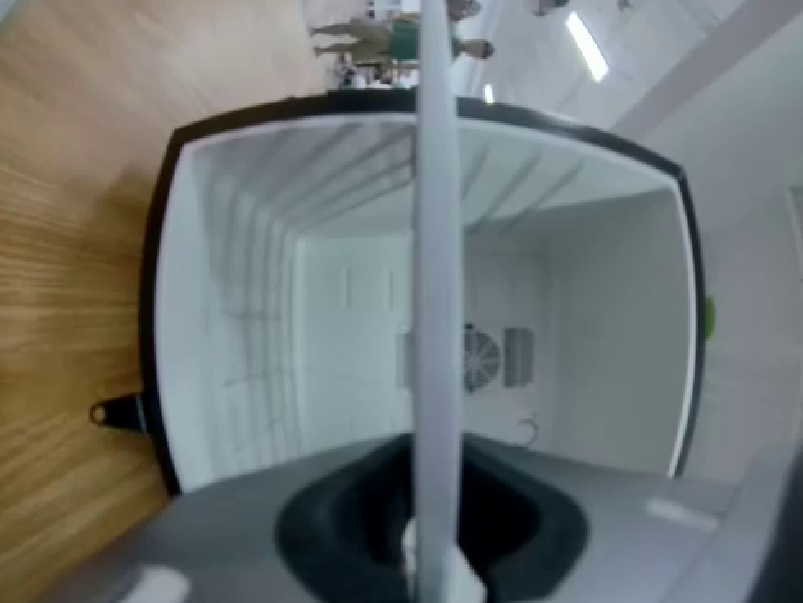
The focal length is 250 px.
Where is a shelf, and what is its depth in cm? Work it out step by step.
Location: (436, 222)
Edge pixels: (414, 319), (463, 319)
Span in the image = 463 − 414 = 49 px
Actual span ≈ 1.5 cm
Distance from the camera = focal length × actual span ÷ span in the image = 250 × 1.5 ÷ 49 = 7.7 cm
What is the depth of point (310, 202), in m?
0.221
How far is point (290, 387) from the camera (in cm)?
30.0
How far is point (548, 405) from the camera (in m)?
0.340
